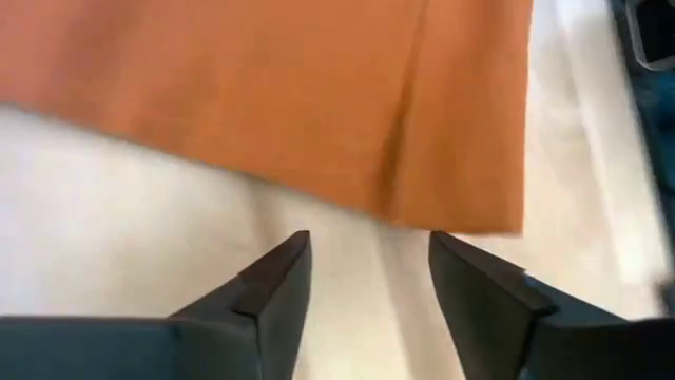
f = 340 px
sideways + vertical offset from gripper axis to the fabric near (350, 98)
6 mm left, 44 mm up
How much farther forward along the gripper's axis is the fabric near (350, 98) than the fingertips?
49 mm
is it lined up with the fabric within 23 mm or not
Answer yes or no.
no
